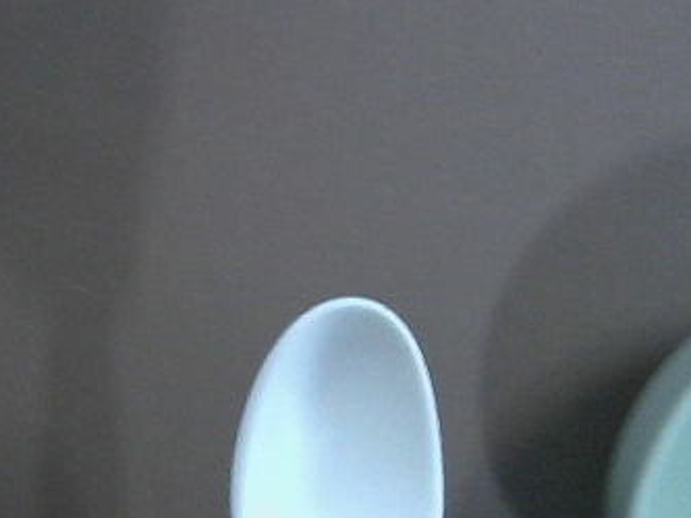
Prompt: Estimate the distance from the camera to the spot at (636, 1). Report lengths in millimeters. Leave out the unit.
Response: 275

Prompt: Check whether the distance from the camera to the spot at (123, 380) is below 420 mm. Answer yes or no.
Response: yes

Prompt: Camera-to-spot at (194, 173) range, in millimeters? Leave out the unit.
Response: 263

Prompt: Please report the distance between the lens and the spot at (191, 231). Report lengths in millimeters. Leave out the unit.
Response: 265

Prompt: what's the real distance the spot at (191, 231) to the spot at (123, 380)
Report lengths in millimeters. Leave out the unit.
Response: 46

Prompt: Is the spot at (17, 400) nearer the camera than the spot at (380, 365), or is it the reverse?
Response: spot at (380, 365)

